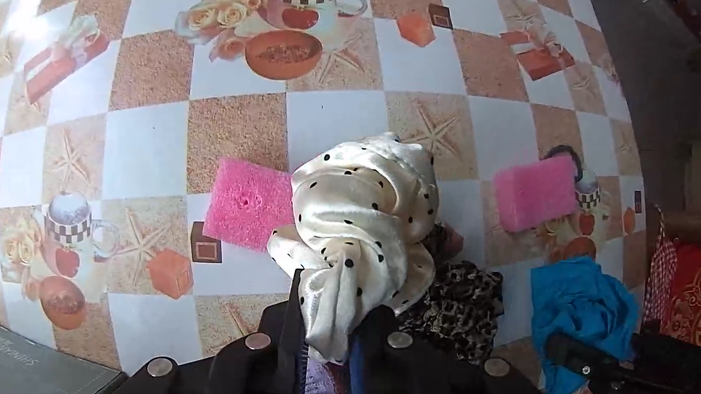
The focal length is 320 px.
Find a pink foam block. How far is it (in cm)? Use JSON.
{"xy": [251, 202], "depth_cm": 16.8}
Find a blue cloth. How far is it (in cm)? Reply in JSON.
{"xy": [578, 300], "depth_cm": 13.9}
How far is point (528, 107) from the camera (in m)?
0.218
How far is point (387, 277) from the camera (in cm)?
8.9
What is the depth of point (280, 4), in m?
0.203
